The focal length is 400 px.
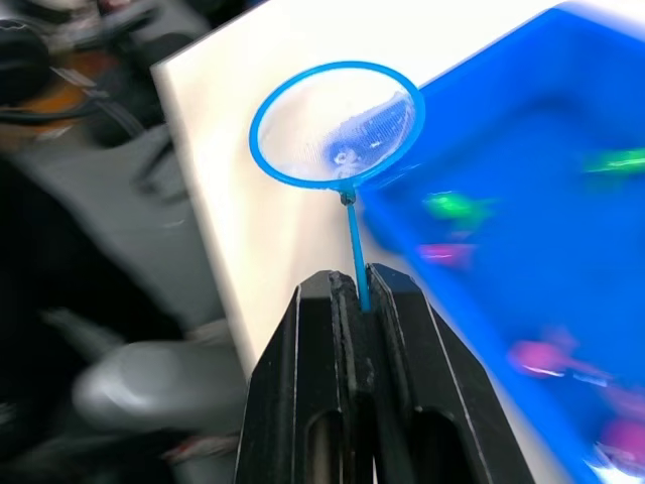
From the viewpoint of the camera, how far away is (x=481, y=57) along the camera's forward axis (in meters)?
0.269

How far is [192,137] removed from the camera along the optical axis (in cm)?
47.7

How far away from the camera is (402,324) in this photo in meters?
0.066

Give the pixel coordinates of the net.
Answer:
(336, 126)

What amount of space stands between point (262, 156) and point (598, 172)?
23.9 cm

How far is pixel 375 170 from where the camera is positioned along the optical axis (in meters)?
0.156

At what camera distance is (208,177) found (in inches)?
16.69

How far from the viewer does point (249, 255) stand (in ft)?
1.126

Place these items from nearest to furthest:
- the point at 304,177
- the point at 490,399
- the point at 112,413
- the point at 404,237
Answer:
the point at 490,399 < the point at 304,177 < the point at 404,237 < the point at 112,413

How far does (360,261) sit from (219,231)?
29.4 centimetres

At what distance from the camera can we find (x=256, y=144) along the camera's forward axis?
170mm

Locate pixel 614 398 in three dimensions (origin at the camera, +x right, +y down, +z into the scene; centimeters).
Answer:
(14.6, 8.0, 19.5)

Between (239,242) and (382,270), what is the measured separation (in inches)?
11.17

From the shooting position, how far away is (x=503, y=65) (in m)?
0.279

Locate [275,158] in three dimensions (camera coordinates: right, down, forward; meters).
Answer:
(-0.019, -0.034, 0.165)

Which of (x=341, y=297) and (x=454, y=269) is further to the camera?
(x=454, y=269)

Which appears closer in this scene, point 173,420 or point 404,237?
point 404,237

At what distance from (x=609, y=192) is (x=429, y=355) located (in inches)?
10.52
